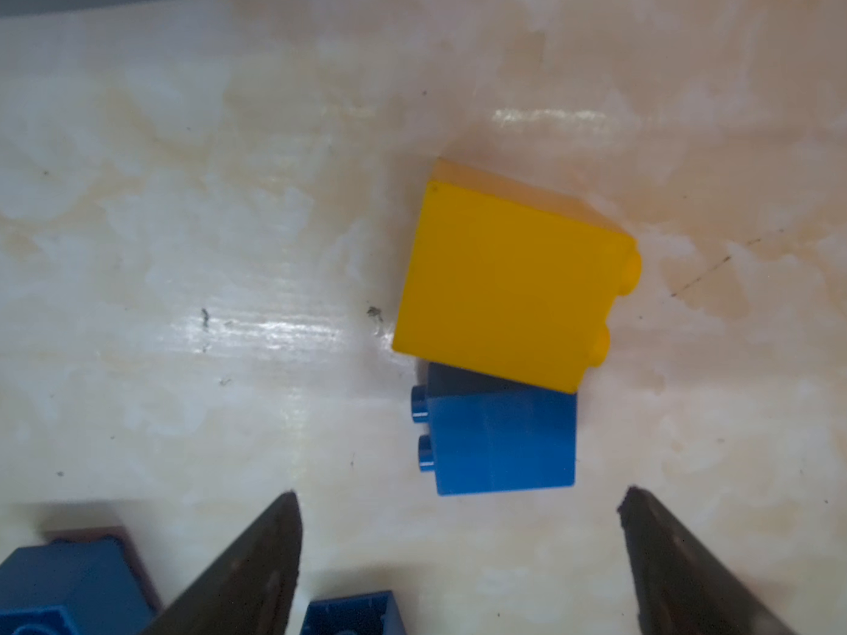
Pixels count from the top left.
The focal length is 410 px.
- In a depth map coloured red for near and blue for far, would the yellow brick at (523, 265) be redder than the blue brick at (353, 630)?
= yes
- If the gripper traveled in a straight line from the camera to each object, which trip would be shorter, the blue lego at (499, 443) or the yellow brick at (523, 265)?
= the yellow brick
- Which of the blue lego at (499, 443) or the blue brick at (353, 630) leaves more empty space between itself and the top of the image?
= the blue brick
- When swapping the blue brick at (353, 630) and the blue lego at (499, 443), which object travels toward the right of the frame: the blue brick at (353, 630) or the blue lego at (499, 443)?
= the blue brick
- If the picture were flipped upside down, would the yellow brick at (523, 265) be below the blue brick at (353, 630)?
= yes
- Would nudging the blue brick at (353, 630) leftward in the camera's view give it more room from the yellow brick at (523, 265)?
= yes
